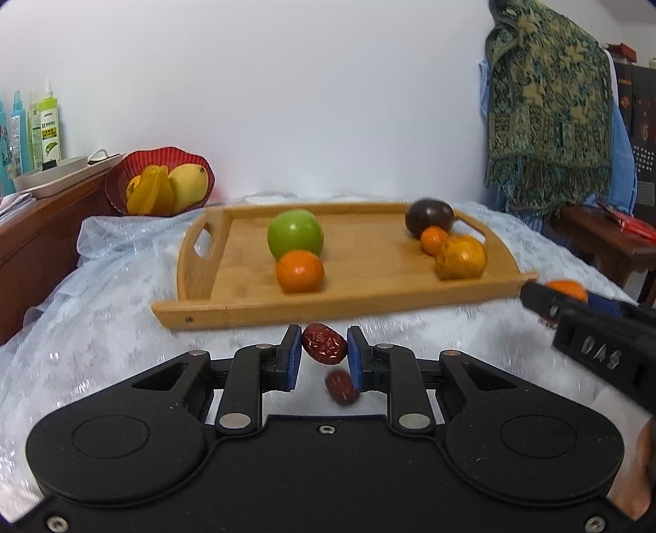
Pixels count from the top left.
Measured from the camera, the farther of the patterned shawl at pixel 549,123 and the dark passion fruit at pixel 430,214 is the patterned shawl.
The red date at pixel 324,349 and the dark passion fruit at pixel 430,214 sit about 28.1 centimetres from each other.
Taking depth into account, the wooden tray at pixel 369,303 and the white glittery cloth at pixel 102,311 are 27.0 centimetres apart.
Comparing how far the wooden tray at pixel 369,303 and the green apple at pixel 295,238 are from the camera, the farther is the green apple.
